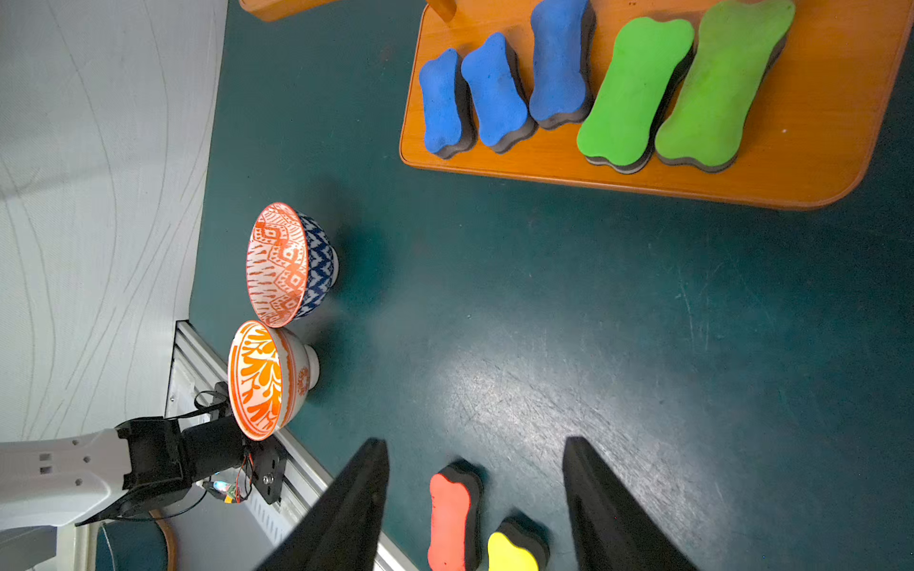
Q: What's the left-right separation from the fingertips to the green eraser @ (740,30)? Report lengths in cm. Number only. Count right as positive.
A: +13
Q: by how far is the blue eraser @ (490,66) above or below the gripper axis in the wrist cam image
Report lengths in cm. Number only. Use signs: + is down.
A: -11
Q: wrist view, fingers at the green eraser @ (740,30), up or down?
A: up
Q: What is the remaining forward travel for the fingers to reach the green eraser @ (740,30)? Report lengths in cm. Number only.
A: 12
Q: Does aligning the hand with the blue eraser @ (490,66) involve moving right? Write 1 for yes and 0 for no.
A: 1
